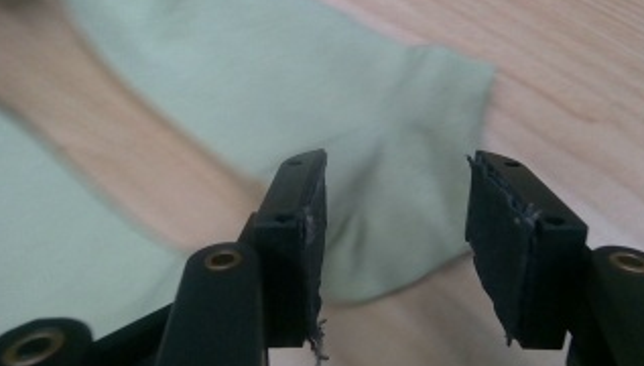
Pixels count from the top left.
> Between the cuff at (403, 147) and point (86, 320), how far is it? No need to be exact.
0.12 m
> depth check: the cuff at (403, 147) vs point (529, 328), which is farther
the cuff at (403, 147)
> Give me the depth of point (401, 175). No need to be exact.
0.15 m
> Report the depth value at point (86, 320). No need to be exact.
0.15 m
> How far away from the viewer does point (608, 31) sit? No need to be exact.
0.16 m
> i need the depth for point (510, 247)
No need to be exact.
0.08 m
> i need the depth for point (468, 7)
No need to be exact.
0.17 m
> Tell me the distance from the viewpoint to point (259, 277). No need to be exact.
0.07 m
